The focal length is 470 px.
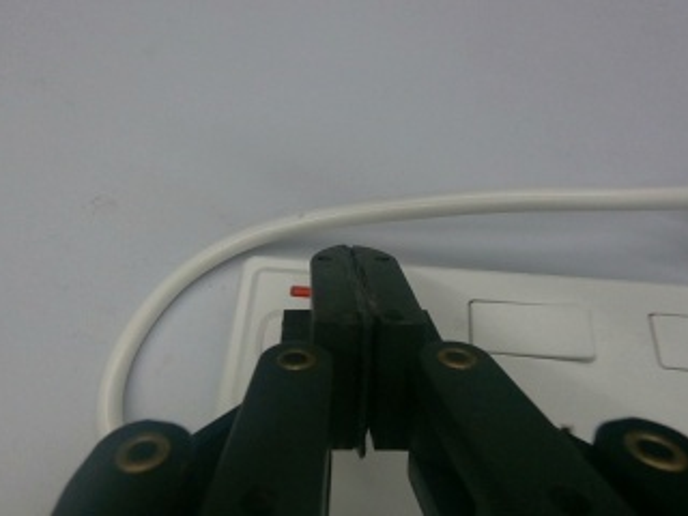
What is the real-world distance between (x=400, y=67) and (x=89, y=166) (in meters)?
0.134

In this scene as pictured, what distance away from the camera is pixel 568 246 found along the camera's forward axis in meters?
0.160

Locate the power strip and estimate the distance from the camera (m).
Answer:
(532, 327), 0.122 m

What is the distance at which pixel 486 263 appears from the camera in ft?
0.517

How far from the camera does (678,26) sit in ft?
0.670

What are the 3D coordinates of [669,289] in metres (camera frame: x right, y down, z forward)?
(0.084, 0.008, 0.126)

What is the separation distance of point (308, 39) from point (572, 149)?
11.9cm

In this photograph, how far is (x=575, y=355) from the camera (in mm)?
118

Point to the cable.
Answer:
(306, 224)

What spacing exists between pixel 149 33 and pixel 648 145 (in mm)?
215

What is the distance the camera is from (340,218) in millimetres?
148

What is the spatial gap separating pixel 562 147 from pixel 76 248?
182 mm

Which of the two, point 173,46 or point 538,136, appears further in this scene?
point 173,46

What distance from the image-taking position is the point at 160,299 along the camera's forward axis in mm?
147

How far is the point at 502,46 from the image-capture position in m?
0.202

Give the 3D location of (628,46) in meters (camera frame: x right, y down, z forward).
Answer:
(0.117, -0.087, 0.200)

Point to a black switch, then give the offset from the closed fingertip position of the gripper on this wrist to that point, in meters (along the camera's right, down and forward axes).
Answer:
(291, 323), offset (-0.010, 0.006, -0.026)

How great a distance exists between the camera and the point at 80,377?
14.1 centimetres

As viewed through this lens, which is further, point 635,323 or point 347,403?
point 635,323
